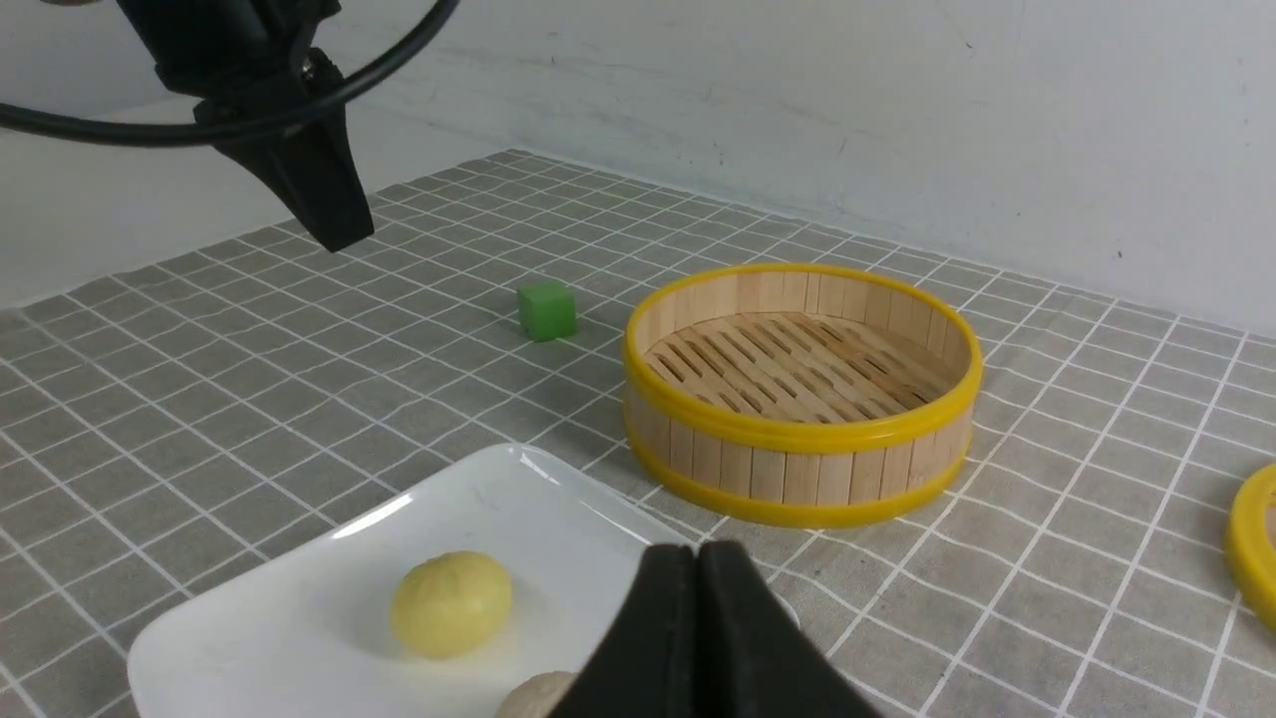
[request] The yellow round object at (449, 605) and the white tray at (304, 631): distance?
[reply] The distance is about 82 mm.
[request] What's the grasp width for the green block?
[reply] Somewhere near 42 mm.
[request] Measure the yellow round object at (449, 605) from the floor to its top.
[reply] It stands 40 mm high.
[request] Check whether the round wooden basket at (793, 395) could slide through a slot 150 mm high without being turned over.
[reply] Yes.
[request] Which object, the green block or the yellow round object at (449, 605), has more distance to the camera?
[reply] I think the green block.
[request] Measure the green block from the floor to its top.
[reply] It stands 40 mm high.
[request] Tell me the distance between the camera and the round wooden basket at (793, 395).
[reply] Roughly 574 mm.
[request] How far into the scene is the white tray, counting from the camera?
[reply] About 438 mm from the camera.
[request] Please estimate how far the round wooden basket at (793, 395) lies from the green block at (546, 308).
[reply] My estimate is 212 mm.
